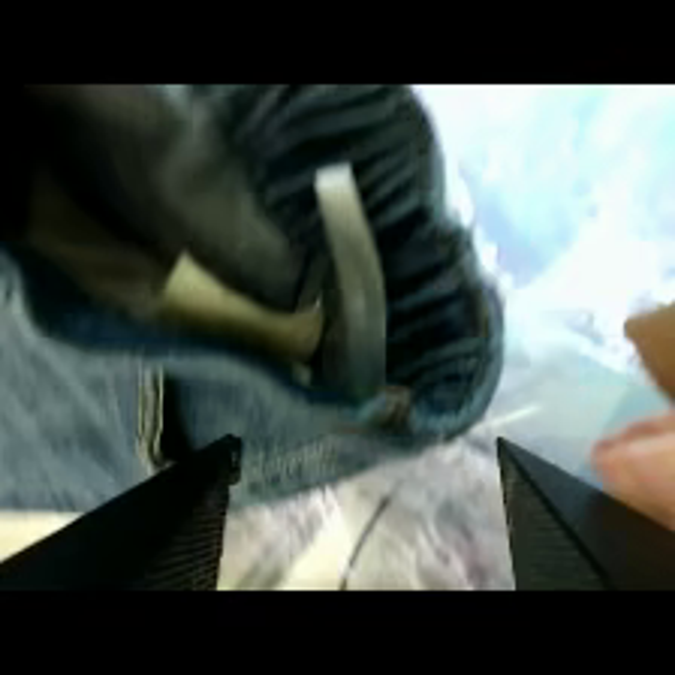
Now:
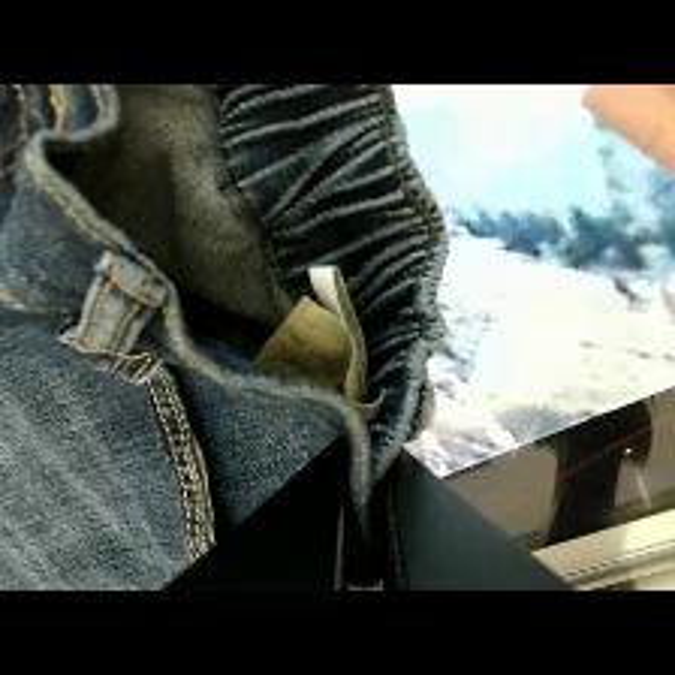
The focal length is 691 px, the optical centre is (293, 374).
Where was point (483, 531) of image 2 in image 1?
on the gripper
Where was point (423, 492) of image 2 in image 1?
on the gripper
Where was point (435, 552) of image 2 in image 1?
on the gripper
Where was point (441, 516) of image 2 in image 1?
on the gripper
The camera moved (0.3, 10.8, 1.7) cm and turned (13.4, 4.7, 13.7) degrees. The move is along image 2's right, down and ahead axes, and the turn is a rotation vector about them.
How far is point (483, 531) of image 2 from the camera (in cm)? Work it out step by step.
Same point in image 1: it moves with the camera, so can't triangulate
Estimated depth: about 11.5 cm
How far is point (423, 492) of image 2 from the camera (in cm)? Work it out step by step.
Same point in image 1: it moves with the camera, so can't triangulate
Estimated depth: about 13.1 cm
